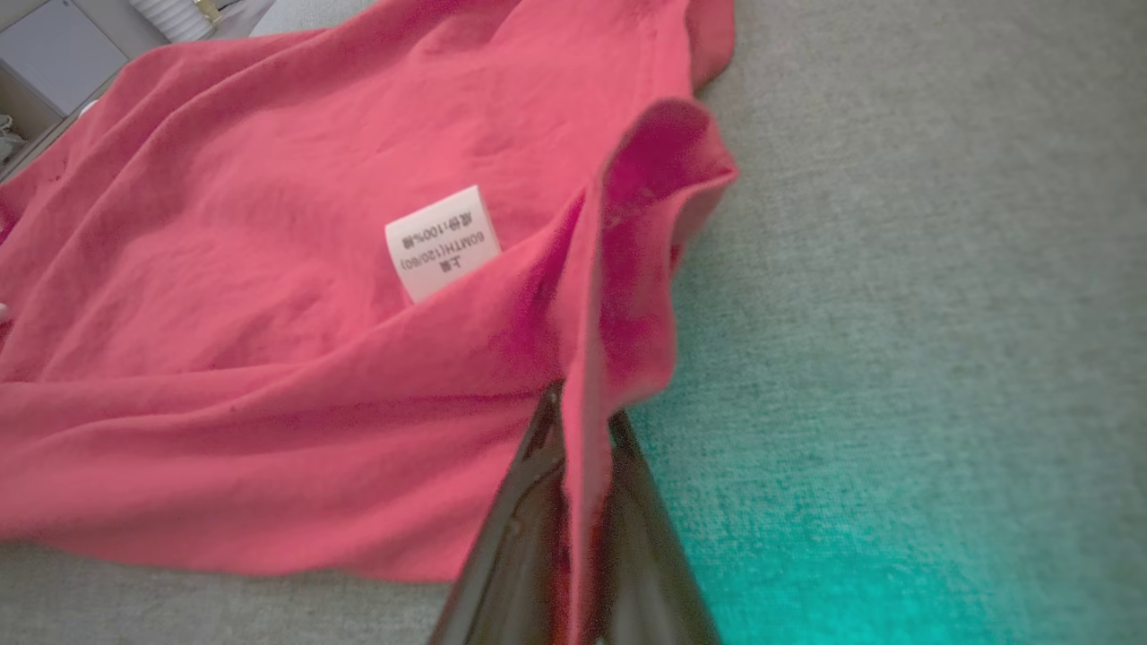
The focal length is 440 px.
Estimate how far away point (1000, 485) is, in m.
0.073
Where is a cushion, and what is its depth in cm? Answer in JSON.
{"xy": [851, 556], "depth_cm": 7.6}
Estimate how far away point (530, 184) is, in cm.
11.7
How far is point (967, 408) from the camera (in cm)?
7.9
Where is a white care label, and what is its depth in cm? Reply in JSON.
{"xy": [441, 242], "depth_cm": 10.4}
